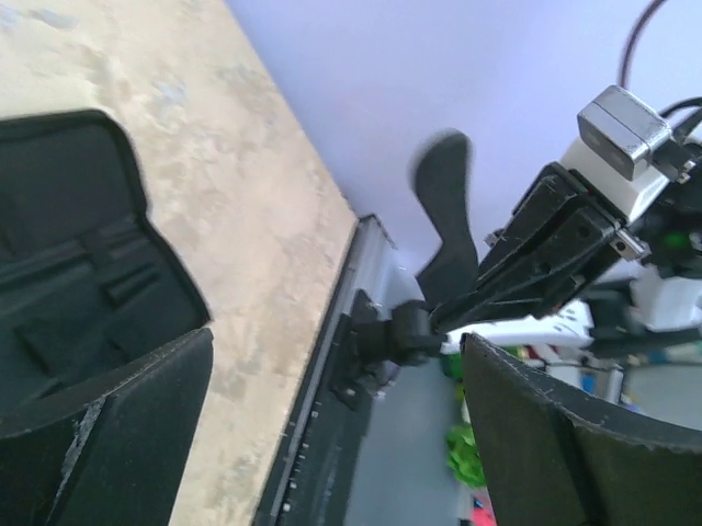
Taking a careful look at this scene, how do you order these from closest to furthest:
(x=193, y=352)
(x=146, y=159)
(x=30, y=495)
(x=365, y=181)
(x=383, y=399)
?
(x=30, y=495)
(x=193, y=352)
(x=146, y=159)
(x=383, y=399)
(x=365, y=181)

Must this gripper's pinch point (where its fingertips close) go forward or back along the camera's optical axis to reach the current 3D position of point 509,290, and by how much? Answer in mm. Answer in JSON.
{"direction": "forward", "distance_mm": 135}

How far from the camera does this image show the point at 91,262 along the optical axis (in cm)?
33.8

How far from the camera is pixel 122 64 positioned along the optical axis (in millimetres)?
422

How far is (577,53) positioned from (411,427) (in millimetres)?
655

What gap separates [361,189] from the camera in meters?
0.831

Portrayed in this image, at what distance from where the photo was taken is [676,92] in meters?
0.599

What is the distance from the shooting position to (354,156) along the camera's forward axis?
0.783 metres

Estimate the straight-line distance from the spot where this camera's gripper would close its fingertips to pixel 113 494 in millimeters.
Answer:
78

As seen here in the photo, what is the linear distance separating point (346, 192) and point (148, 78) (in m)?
0.442

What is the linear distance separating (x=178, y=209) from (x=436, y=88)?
1.470 feet

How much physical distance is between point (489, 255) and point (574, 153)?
0.273 feet

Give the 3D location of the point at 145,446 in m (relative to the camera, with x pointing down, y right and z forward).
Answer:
(0.042, -0.050, 0.099)

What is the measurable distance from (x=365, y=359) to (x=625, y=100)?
500 mm

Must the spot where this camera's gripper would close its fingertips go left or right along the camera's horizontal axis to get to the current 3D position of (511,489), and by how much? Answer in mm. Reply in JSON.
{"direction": "right", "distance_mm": 44}

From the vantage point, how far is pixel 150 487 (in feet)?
0.336

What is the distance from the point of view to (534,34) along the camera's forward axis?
59.4 centimetres

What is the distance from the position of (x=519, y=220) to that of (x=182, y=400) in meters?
0.234

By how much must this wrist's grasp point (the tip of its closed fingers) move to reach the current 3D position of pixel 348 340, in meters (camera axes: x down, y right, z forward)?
(0.088, -0.007, 0.504)

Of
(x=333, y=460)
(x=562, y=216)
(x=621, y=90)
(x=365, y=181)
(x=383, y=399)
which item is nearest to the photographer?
(x=621, y=90)

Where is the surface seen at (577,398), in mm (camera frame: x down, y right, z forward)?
(27, 45, 87)

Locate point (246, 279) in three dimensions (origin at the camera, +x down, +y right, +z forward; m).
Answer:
(0.016, -0.132, 0.505)

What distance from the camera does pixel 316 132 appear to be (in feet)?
2.502

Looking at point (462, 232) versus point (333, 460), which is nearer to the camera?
point (462, 232)

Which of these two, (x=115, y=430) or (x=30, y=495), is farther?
(x=115, y=430)

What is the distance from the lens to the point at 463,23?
23.89 inches

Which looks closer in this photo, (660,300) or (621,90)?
(621,90)
